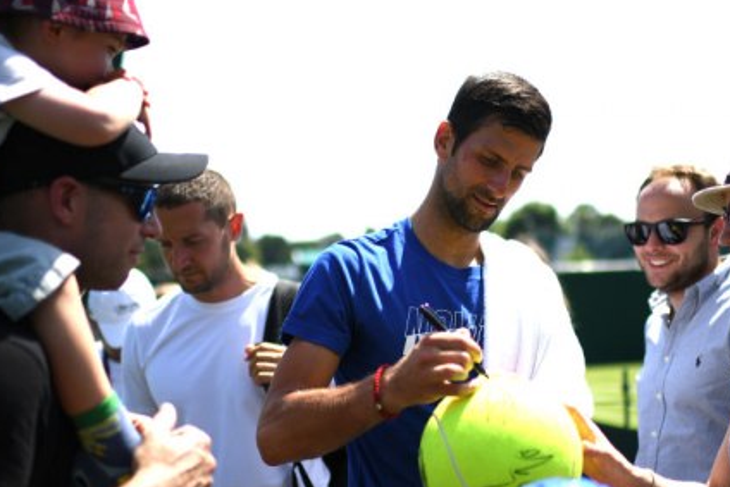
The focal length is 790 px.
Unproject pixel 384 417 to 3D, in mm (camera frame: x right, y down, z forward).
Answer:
(61, 527, 2390)

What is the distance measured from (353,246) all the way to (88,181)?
1.12 metres

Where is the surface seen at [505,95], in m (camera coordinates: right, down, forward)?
(0.50, -0.53, 2.83)

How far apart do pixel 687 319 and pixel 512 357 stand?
1.92 meters

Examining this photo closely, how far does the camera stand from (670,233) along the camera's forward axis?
4358 mm

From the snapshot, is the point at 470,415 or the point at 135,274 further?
the point at 135,274

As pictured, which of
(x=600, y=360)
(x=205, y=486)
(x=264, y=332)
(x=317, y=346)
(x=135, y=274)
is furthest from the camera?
(x=600, y=360)

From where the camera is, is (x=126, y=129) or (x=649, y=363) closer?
(x=126, y=129)

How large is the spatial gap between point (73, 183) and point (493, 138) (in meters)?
1.47

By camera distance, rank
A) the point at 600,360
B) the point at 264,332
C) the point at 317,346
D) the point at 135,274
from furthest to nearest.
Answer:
1. the point at 600,360
2. the point at 135,274
3. the point at 264,332
4. the point at 317,346

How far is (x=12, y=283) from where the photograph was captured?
1.67m

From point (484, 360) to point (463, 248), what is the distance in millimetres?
454

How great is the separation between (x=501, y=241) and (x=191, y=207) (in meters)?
1.78

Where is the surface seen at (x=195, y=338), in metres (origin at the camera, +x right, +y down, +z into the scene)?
(-0.86, 0.48, 4.09)

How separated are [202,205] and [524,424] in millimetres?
2618

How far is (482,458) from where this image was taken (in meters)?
1.97

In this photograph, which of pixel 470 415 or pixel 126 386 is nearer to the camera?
pixel 470 415

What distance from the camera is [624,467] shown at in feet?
8.54

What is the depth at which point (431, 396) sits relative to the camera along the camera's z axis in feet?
7.27

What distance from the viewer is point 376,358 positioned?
2768mm

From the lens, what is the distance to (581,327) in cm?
2676

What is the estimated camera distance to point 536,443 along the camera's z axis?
1.98 m

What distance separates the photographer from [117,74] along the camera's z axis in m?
2.39
